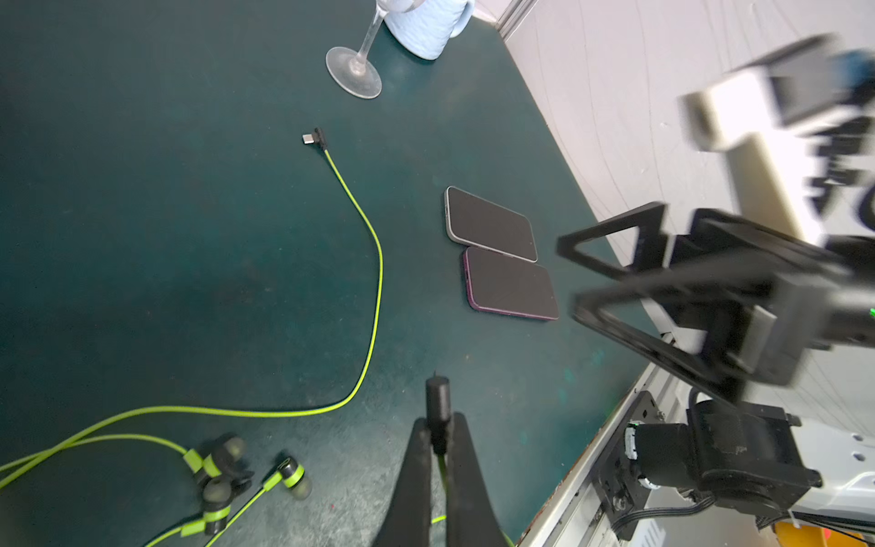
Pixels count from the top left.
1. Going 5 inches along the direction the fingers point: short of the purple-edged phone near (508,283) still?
yes
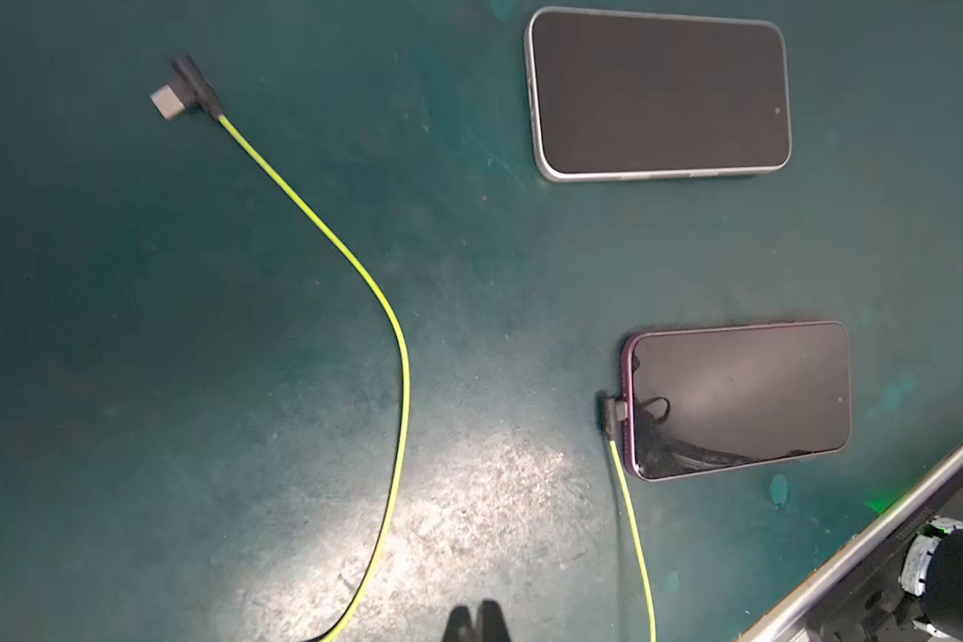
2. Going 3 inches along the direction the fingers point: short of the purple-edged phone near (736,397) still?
yes
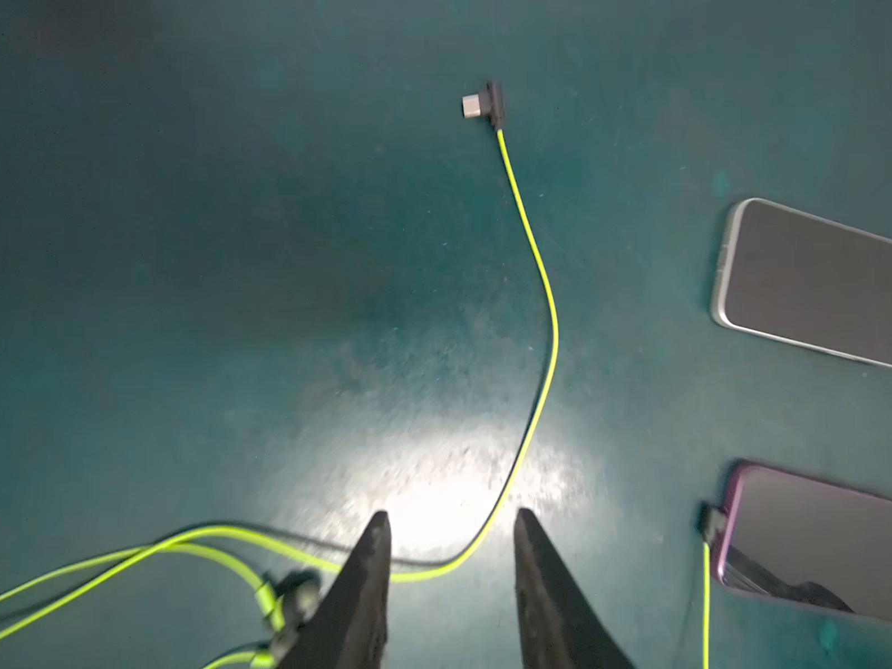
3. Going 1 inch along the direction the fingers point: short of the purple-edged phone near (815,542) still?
yes
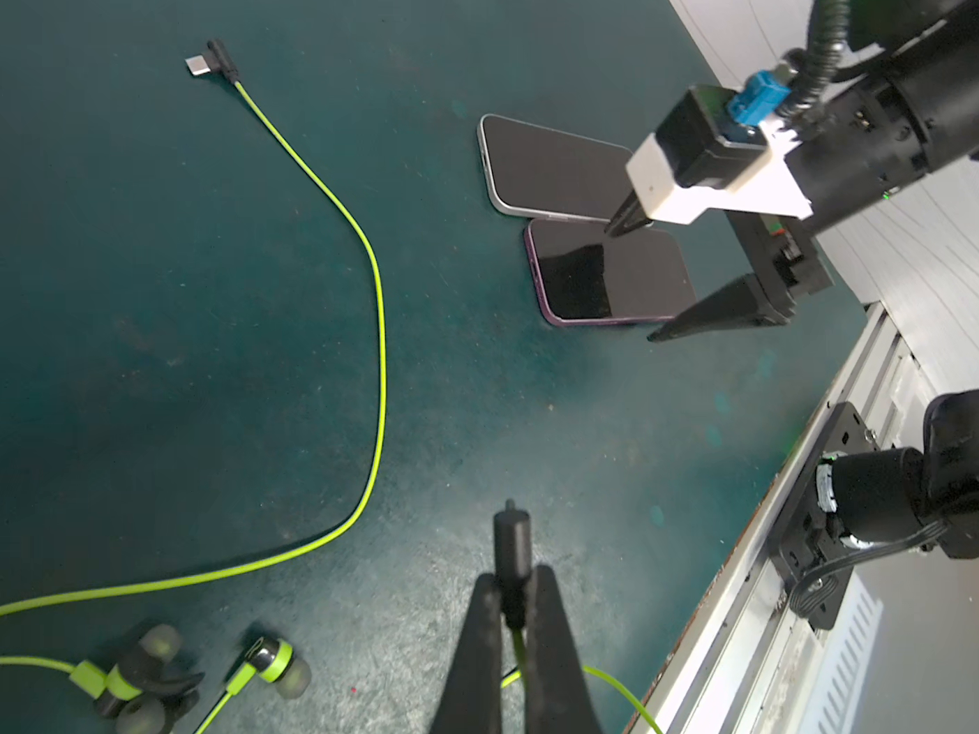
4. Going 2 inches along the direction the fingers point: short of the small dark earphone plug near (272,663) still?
no
